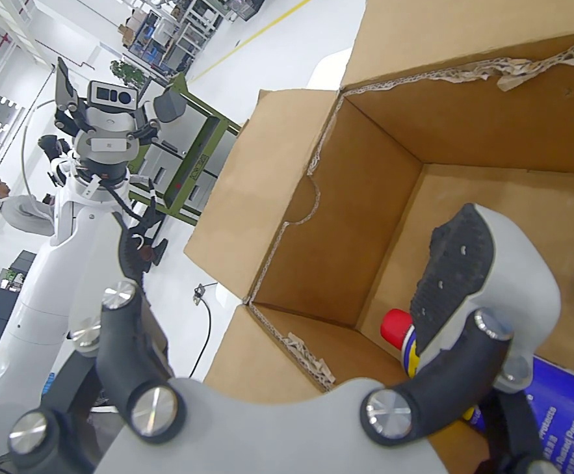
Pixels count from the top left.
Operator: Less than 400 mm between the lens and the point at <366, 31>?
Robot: yes
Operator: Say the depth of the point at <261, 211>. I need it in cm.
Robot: Looks like 31.6 cm.
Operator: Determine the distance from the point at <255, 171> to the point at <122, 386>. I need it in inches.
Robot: 11.3 in
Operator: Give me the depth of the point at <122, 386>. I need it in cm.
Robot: I'd say 6.8 cm.
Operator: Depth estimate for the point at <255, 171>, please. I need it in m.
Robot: Roughly 0.336 m from the viewpoint.
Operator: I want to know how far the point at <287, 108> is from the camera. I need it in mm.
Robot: Depth: 332 mm.
